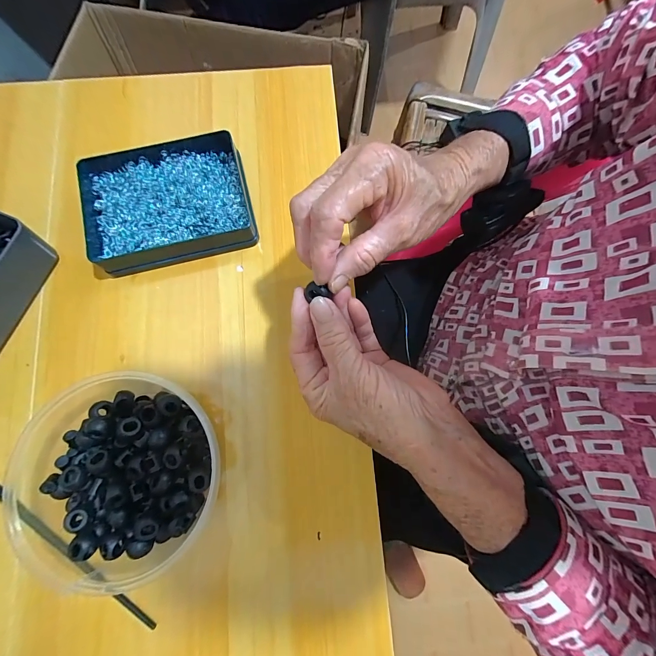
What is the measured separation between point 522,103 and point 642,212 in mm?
127

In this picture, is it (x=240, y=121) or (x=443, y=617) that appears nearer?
(x=240, y=121)

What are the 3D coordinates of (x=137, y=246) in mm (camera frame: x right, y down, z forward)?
(-178, -76, 298)

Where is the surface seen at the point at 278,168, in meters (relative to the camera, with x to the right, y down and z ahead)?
(-0.053, -0.171, 0.342)

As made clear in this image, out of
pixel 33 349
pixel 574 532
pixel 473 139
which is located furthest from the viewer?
pixel 33 349

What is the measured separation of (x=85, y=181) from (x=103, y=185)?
1.7 centimetres

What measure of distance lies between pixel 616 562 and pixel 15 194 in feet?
1.955

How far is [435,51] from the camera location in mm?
999

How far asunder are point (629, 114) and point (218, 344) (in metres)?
0.369

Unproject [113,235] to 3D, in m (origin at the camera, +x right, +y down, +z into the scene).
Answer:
(-0.200, -0.086, 0.298)

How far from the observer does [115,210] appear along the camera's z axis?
30.5 cm

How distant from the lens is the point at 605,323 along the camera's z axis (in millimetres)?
191

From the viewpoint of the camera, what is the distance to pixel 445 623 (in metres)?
0.676

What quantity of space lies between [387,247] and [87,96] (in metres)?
0.365

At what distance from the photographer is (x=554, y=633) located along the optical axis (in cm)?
18.6

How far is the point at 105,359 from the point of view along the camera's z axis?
0.964ft

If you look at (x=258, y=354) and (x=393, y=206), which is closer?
(x=393, y=206)

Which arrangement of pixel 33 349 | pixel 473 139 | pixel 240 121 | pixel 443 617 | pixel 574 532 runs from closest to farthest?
pixel 574 532, pixel 473 139, pixel 33 349, pixel 240 121, pixel 443 617

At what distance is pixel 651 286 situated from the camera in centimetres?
17.6

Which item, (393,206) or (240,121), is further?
(240,121)

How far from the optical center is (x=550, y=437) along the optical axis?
229mm

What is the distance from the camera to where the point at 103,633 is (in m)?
0.255

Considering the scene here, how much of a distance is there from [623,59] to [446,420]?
28.2 cm
